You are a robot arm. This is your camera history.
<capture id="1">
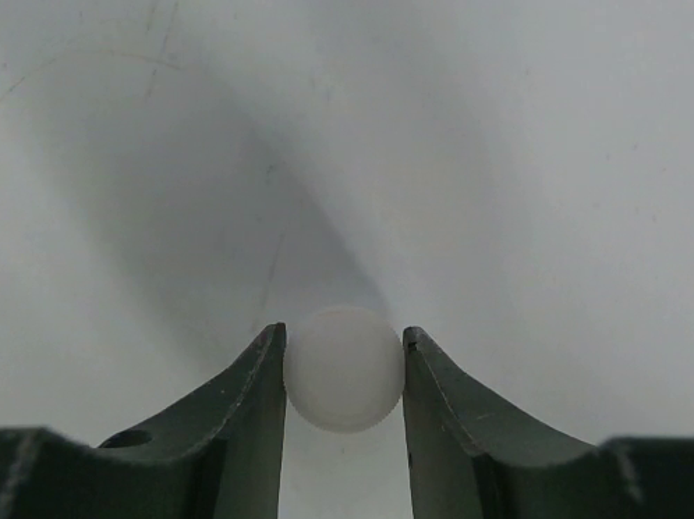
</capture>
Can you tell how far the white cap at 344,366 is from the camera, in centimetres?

13.6 centimetres.

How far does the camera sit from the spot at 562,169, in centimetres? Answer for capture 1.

15.8 centimetres.

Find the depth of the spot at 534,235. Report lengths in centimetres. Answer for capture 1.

16.0 centimetres.

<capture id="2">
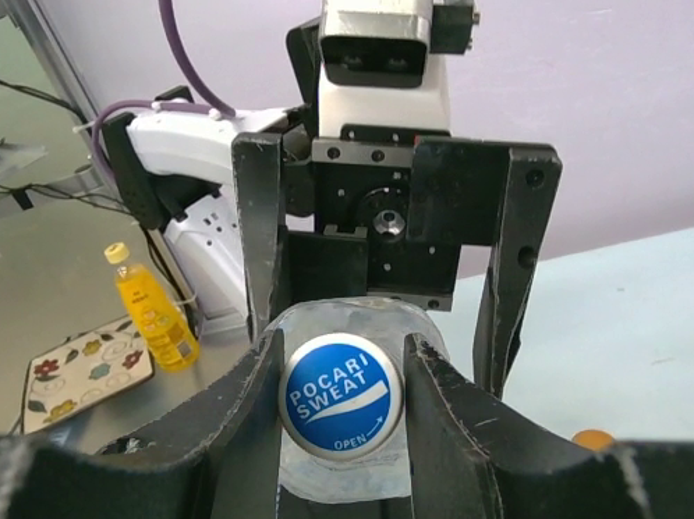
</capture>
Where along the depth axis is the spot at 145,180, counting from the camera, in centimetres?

53.3 centimetres.

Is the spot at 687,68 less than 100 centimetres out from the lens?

Yes.

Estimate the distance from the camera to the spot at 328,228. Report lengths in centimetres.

27.2 centimetres.

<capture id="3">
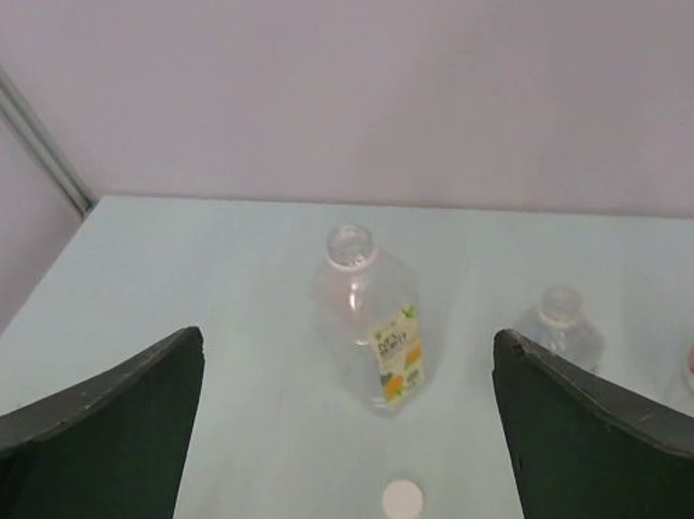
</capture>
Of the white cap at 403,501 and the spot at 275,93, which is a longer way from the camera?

The spot at 275,93.

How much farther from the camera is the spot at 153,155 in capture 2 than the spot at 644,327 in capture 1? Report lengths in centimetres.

34.2 centimetres.

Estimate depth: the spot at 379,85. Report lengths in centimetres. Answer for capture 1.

15.7 centimetres.

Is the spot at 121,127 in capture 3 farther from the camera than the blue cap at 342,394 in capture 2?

Yes.

